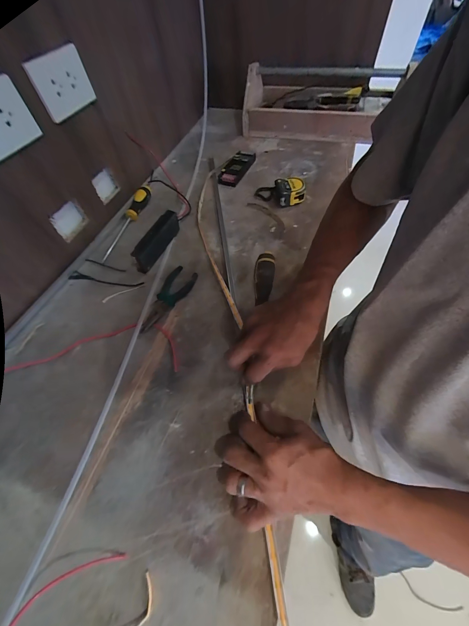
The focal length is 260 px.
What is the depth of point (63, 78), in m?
0.44
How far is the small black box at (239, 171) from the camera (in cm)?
70.3
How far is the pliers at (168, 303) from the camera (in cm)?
48.5
